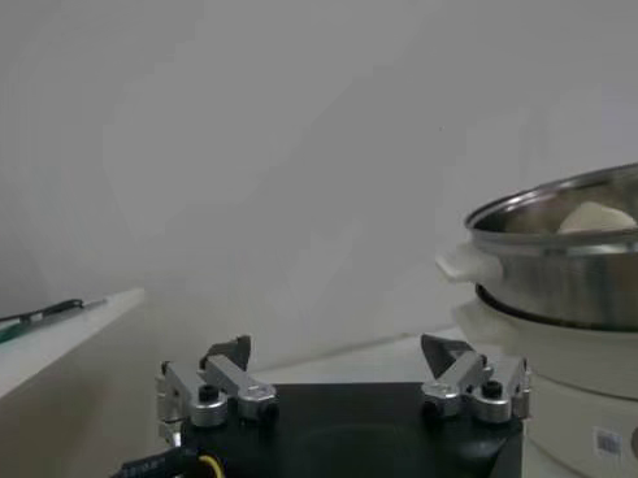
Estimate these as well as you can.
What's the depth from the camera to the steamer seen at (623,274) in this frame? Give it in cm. Looks like 28.4 centimeters.
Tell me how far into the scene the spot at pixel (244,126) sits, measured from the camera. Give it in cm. Looks like 70.8 centimeters.
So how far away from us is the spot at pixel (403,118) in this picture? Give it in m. The depth is 0.690 meters.
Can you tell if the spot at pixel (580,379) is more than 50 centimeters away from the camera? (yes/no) No.
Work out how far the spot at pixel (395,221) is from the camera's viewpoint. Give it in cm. That's 71.6 centimeters.
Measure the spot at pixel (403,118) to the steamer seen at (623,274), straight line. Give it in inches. Estimated: 18.3 inches.
